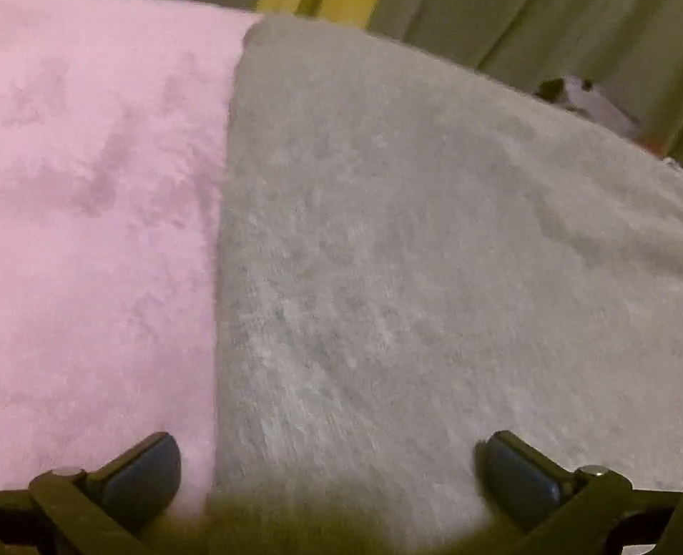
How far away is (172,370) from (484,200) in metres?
0.143

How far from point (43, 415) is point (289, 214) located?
4.02 inches

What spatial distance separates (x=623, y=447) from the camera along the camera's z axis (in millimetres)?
162

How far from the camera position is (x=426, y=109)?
22.0cm

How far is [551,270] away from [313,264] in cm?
11.7

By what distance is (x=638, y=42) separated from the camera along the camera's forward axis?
1051 mm

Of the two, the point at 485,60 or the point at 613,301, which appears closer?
the point at 613,301

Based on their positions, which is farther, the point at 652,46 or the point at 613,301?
the point at 652,46

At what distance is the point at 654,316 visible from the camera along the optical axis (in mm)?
221

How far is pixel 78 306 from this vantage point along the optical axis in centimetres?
17.7

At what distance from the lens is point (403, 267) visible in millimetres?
176

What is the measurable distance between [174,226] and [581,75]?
122.0cm

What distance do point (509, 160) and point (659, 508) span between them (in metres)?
0.189

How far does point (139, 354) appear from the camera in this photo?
0.174 meters

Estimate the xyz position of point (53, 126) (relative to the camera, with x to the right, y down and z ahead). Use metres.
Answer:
(-0.142, -0.077, 0.231)

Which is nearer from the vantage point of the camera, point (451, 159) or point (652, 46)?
point (451, 159)

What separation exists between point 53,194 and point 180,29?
0.192m

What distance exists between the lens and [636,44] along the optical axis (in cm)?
105.6

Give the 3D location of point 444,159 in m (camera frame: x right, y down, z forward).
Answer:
(0.043, -0.049, 0.215)

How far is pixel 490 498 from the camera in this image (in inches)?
5.10

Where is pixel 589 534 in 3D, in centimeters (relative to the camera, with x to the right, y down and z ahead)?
(4.0, 4.0, 7.1)

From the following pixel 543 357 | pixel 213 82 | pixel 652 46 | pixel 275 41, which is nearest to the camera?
pixel 543 357

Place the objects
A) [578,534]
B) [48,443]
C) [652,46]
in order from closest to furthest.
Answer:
[578,534] → [48,443] → [652,46]
